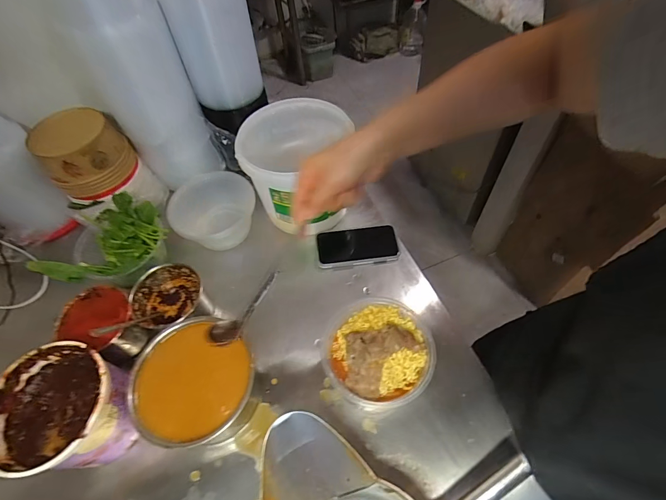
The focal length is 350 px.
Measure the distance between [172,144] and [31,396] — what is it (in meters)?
0.533

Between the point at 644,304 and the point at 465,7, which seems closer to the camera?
the point at 644,304

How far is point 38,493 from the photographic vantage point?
53.5 centimetres

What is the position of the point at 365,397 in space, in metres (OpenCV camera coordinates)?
(0.046, 0.207, 0.492)

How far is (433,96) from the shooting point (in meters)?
0.367

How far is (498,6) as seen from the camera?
126.1 centimetres

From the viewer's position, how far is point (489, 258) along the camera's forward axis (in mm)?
1609

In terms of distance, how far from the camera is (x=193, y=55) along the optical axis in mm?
681

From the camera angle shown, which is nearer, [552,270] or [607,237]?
[607,237]

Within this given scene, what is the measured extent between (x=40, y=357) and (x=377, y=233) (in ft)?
1.926

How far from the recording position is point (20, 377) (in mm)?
493

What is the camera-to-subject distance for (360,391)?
1.622ft

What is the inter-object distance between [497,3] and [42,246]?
1.597m

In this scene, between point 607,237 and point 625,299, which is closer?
point 625,299

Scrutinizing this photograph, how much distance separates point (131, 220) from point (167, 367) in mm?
324

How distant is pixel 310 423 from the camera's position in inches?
18.11

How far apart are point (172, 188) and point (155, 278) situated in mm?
306

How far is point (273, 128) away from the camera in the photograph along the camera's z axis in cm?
72.3

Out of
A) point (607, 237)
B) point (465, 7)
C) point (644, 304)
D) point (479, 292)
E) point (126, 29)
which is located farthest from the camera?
point (479, 292)

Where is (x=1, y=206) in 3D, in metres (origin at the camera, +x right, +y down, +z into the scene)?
(-0.696, -0.092, 0.732)

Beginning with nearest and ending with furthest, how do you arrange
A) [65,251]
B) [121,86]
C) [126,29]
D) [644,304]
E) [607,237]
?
[644,304] < [126,29] < [121,86] < [65,251] < [607,237]

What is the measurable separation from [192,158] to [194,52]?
0.230 metres

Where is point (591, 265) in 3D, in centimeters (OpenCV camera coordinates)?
(84.9, 5.0, 114.4)
